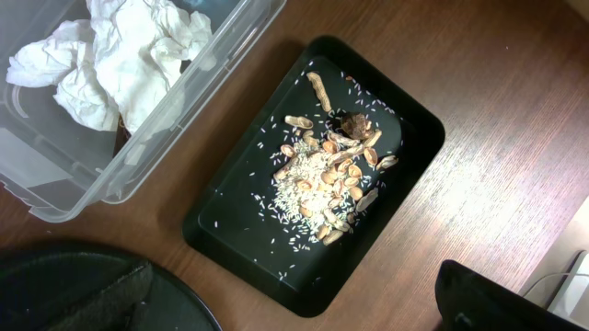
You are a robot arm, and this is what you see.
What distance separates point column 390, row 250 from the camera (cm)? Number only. 37.8
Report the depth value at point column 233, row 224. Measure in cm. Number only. 35.6
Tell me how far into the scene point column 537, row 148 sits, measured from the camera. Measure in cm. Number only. 38.8
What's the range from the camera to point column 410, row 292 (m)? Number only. 0.384
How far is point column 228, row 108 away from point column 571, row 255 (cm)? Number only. 148.4
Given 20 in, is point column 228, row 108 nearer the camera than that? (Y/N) Y
